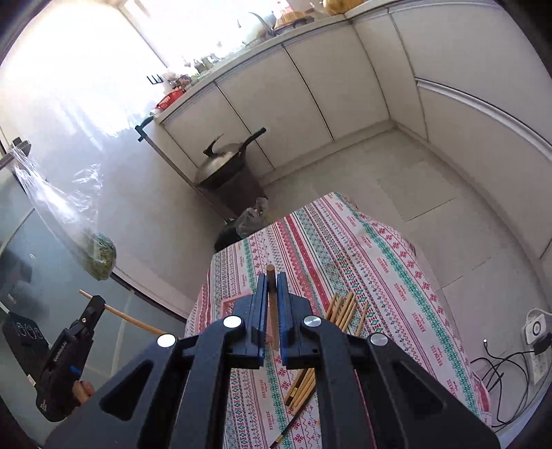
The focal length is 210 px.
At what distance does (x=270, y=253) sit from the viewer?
56.2 centimetres

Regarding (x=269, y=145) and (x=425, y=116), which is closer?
(x=425, y=116)

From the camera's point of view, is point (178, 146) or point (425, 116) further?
point (178, 146)

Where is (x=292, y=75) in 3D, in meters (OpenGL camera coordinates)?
(0.103, 0.782, -0.880)

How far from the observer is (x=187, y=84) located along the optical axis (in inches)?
50.54

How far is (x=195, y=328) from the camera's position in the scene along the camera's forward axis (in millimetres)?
523

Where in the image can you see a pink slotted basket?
[229,304]

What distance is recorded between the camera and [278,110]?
3.332 ft

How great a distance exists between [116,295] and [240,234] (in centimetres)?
60.8

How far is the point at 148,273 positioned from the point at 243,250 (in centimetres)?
30.0

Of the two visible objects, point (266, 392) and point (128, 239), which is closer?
point (266, 392)

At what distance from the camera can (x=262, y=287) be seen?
10.6 cm

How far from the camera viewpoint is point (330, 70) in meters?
0.85

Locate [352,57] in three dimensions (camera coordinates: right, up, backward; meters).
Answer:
(0.418, 0.897, -0.784)

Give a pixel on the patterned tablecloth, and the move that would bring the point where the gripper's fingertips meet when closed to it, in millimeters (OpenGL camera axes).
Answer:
(379, 269), offset (211, -45, -249)

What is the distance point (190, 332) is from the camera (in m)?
0.52

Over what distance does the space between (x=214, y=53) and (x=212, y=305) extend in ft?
5.54

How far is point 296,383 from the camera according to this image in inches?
12.04

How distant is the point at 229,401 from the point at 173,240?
0.69 meters
